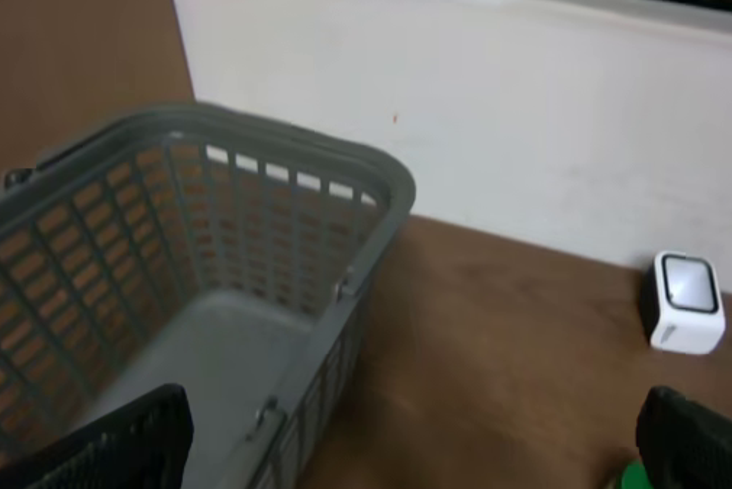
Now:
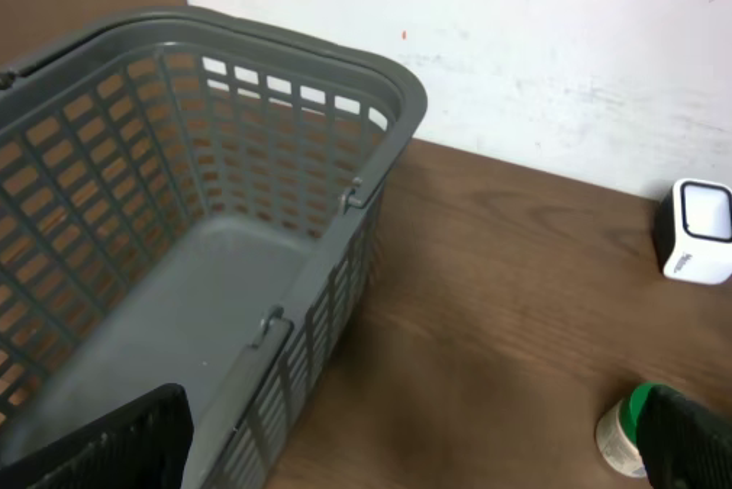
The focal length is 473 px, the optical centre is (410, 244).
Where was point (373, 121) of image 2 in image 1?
[365, 205]
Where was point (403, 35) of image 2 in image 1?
[394, 119]
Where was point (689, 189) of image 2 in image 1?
[669, 261]
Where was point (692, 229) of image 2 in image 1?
[675, 301]
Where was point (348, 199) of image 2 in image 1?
[341, 289]
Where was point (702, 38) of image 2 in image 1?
[670, 124]
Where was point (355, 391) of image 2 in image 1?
[347, 471]
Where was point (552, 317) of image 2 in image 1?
[543, 390]
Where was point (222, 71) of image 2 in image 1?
[224, 159]
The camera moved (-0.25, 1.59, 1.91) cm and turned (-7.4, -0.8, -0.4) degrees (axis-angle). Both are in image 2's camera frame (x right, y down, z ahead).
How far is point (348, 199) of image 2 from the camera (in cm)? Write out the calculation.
Match in image 1: (341, 289)
Lens distortion: small
Without the rotation = (341, 289) rotated by (7.4, 0.8, 0.4) degrees = (348, 227)
Shift in y = 227 - 199 = 28 px
Pixels from centre = 227 - 244 = -17 px
Depth = (focal length * move down - pixels from centre * move ahead) / shift = (473 * 1.59 - (-17) * 1.91) / 28 = (752.07 - (-32.47)) / 28 = 784.54 / 28 = 28.0 cm
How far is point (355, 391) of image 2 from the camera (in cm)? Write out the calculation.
Match in image 1: (347, 471)
Lens distortion: small
Without the rotation = (347, 471) rotated by (7.4, 0.8, 0.4) degrees = (355, 399)
Shift in y = 399 - 391 = 8 px, too small to triangulate
Depth: about 49.8 cm
